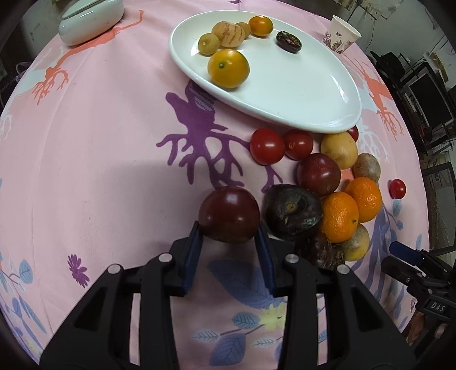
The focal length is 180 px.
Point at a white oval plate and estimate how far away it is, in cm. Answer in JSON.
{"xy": [299, 85], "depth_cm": 18.4}
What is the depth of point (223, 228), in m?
0.102
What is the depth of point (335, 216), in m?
0.118
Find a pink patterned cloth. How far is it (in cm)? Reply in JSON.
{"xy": [99, 156], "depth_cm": 12.3}
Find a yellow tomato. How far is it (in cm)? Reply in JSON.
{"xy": [228, 68], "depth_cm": 12.3}
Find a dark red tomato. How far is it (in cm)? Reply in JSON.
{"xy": [229, 217], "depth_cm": 10.1}
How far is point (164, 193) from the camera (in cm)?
12.9
